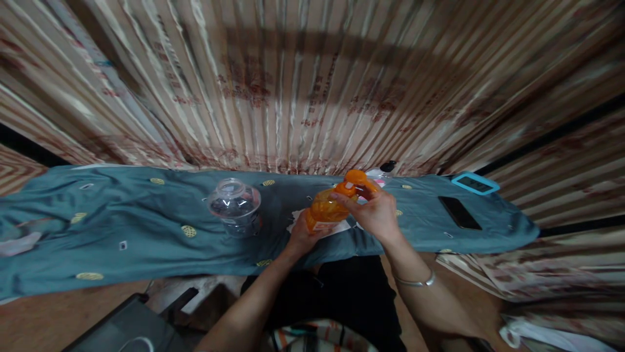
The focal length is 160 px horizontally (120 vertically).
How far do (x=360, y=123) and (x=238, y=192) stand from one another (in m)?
0.765

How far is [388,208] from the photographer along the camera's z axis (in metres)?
0.224

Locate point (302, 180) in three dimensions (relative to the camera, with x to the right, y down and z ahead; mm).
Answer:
(-18, 5, 554)

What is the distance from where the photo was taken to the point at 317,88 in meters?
0.624

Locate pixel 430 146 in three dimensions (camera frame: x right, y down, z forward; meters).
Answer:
(0.818, -0.294, 1.035)

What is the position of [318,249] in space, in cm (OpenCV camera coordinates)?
(2.7, 23.1, 39.3)

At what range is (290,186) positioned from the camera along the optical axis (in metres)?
0.524

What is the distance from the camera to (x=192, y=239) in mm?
366

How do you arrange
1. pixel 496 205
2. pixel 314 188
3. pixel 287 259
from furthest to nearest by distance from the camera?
pixel 496 205 > pixel 314 188 > pixel 287 259

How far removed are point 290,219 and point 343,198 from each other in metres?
0.248

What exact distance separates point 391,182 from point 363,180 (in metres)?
0.489

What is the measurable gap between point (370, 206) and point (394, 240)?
0.224 ft

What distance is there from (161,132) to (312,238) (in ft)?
3.436

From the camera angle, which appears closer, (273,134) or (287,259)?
(287,259)

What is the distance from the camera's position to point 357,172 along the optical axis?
223 millimetres

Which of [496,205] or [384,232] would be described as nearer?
[384,232]

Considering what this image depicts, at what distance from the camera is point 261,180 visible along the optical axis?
0.531m

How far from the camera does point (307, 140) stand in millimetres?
843

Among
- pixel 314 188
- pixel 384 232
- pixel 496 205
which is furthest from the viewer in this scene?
pixel 496 205

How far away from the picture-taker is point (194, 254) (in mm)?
336

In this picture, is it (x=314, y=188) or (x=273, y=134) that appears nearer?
(x=314, y=188)

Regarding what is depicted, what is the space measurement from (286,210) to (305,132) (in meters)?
0.570

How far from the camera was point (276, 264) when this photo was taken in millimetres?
308
